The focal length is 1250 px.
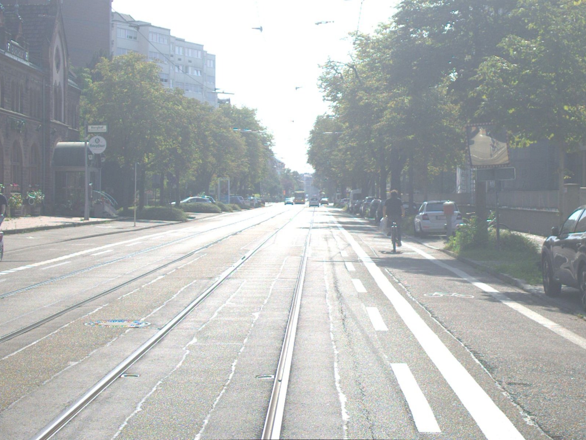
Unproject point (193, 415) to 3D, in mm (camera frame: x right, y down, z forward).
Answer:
(-678, 1330, 8589)

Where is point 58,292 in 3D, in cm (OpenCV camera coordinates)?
(-364, 111, 1952)

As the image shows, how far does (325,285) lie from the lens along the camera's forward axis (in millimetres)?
21105

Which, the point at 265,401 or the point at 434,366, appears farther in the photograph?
the point at 434,366

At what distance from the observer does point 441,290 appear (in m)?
20.6

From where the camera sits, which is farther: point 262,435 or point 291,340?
point 291,340

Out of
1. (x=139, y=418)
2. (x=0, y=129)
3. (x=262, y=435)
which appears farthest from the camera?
(x=0, y=129)

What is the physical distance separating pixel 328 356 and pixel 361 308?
5.03 metres

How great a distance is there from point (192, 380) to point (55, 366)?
144 cm

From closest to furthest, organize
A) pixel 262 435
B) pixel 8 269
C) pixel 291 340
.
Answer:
1. pixel 262 435
2. pixel 291 340
3. pixel 8 269

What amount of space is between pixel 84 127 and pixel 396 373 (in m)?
69.8

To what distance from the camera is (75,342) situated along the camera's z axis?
512 inches

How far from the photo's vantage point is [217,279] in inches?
895

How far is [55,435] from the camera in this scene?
7950 millimetres

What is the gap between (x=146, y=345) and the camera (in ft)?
42.0

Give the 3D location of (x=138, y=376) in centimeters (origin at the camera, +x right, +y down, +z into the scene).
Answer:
(-132, 132, 1069)

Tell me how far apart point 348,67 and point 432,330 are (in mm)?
58624

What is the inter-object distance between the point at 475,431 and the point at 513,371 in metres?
2.99

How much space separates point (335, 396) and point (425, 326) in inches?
220

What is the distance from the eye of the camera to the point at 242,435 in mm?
7988

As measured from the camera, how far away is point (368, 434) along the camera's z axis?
8.19 metres

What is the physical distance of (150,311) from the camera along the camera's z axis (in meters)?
16.4

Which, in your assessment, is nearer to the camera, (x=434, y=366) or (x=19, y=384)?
(x=19, y=384)
